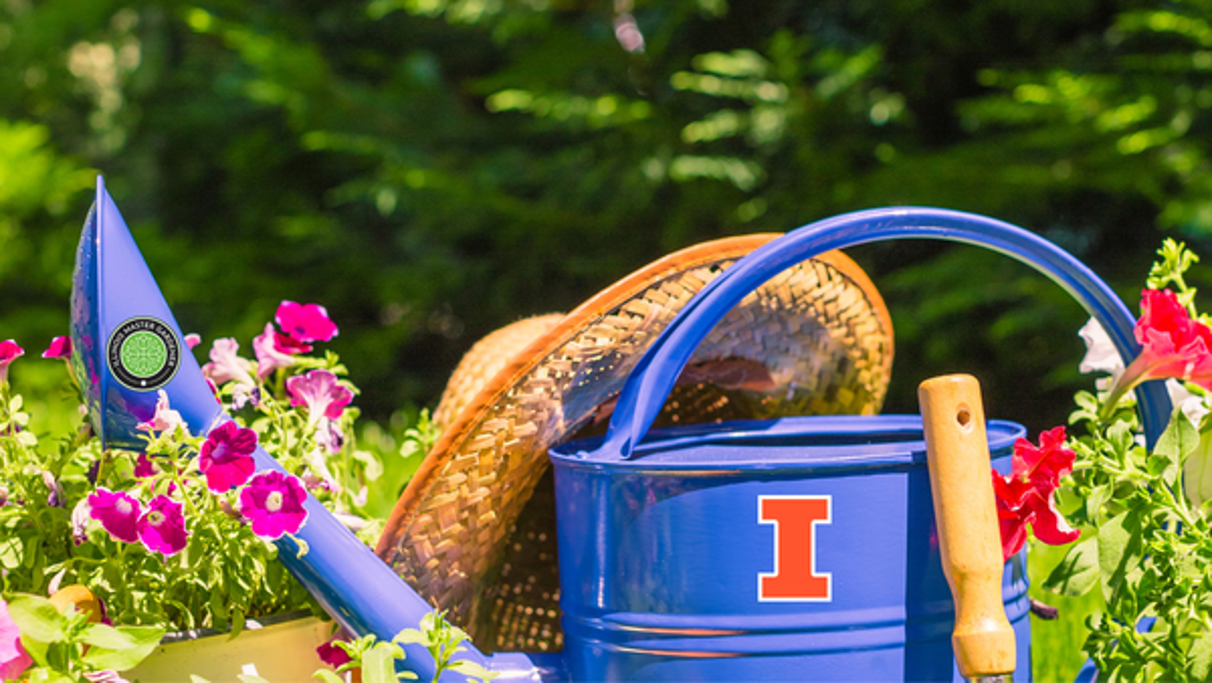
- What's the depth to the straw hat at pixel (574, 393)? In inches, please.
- It's roughly 27.4 inches from the lens.
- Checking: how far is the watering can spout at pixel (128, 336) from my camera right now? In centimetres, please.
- Around 62.3 centimetres.
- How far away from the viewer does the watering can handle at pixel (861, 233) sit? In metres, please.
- Roughly 0.649 metres.
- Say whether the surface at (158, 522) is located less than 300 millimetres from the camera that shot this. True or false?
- False
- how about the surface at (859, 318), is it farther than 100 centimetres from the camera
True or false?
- False
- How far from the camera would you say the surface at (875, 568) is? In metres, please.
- Looks like 0.637 metres.
